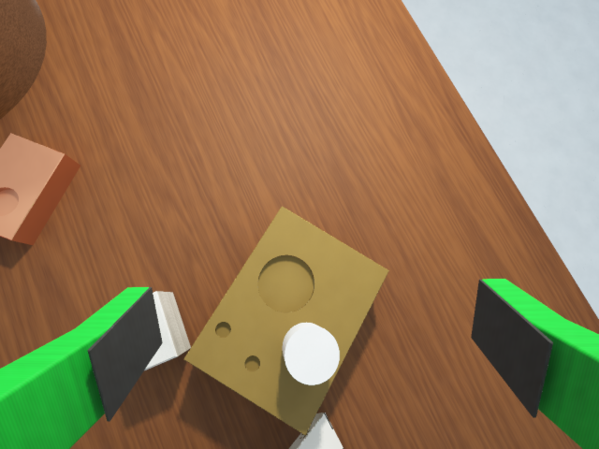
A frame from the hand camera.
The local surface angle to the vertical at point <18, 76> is 9°.
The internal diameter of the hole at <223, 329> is 11 millimetres.
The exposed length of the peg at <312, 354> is 31 millimetres.
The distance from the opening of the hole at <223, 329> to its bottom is 4 millimetres.
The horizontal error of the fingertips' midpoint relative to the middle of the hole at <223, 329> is 48 millimetres.
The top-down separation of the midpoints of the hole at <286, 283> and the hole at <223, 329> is 55 millimetres.
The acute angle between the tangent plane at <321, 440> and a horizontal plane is 44°.
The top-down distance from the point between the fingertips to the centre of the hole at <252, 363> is 46 millimetres.
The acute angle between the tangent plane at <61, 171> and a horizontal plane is 90°.
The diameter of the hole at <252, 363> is 11 millimetres.
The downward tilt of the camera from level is 76°.
